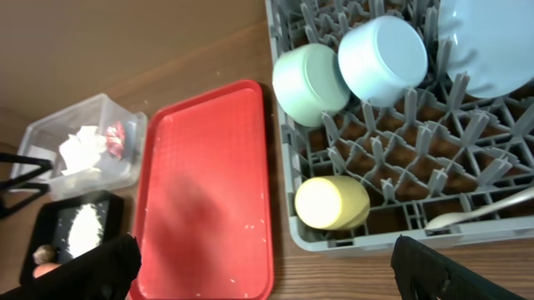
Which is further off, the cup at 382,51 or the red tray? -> red tray
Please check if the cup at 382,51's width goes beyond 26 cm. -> no
